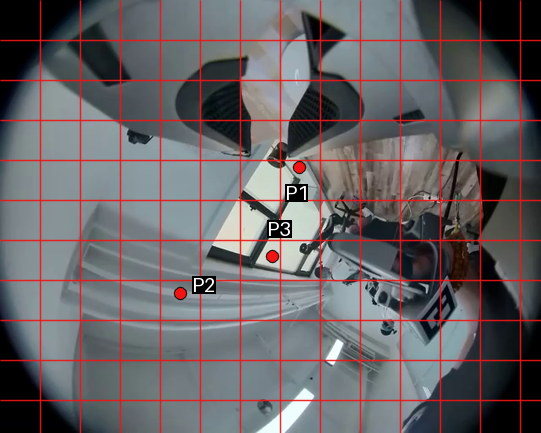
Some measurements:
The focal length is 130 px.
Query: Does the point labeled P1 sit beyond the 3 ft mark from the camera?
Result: yes
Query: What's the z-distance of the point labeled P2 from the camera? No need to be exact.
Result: 3 ft
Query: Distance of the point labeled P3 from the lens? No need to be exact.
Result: 8 ft
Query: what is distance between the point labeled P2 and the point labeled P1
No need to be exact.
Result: 7 ft
